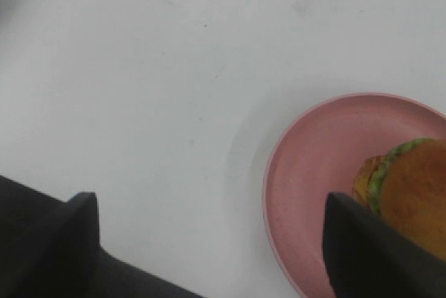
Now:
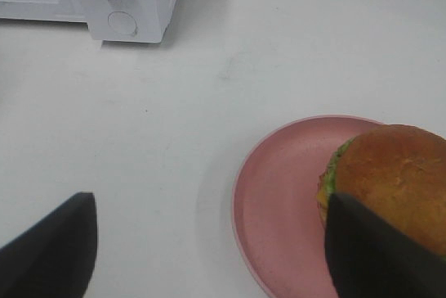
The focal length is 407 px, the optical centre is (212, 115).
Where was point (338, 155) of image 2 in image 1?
[396, 154]
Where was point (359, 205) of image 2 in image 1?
on the gripper
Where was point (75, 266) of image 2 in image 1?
on the gripper
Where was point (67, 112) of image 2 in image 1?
[124, 2]
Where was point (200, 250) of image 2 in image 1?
[225, 193]
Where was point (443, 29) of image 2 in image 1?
out of view
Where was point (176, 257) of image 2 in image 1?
[202, 192]
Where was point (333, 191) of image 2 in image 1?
[377, 192]
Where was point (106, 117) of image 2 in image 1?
[163, 20]
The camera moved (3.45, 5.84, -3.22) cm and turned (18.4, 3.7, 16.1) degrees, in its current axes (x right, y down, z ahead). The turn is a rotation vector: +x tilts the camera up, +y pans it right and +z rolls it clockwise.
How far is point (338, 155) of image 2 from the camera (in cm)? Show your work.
Same point in image 1: (396, 154)
Lens distortion: small
With the camera's turn undone = (396, 154) rotated by (-18.4, -3.7, -16.1) degrees = (398, 237)
Shift in y = 237 − 155 = 82 px
Pixels from centre = 237 − 115 = 122 px
Depth = (focal length × move down − pixels from centre × move ahead) / shift = (407 × 5.84 − 122 × (-3.22)) / 82 = (2376.88 − (-392.84)) / 82 = 2769.72 / 82 = 33.8 cm
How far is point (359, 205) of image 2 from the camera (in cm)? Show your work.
Same point in image 1: it moves with the camera, so can't triangulate
Depth ≈ 11.1 cm
